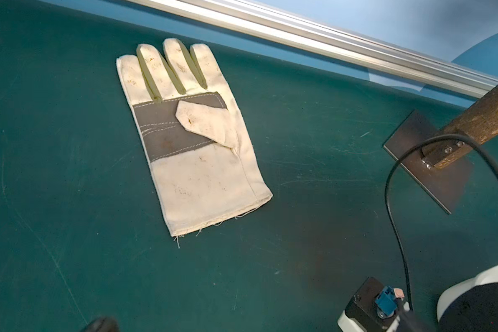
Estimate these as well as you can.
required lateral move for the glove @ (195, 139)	Left
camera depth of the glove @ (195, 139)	342 millimeters
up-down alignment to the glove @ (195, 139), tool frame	49 millimeters down
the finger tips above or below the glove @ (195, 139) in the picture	Below
